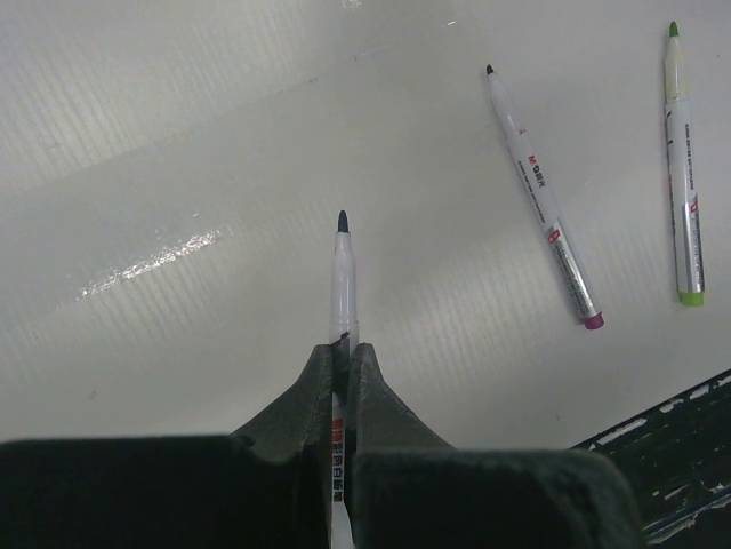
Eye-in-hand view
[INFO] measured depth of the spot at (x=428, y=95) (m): 0.195
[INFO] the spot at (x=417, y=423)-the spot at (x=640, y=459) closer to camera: spot at (x=417, y=423)
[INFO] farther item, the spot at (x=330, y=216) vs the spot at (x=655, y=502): spot at (x=655, y=502)
